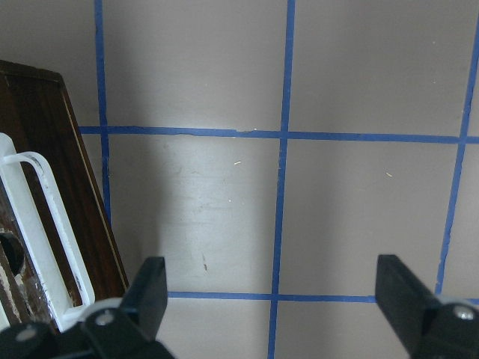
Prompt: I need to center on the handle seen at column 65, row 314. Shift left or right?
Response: left

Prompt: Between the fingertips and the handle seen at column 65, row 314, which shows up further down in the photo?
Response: the handle seen at column 65, row 314

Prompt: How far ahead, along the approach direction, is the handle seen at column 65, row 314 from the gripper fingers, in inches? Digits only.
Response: 5.8

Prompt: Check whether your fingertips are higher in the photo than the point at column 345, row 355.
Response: yes

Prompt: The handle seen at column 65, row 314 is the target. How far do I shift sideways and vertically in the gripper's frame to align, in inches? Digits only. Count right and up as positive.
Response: [-7.4, -5.0]

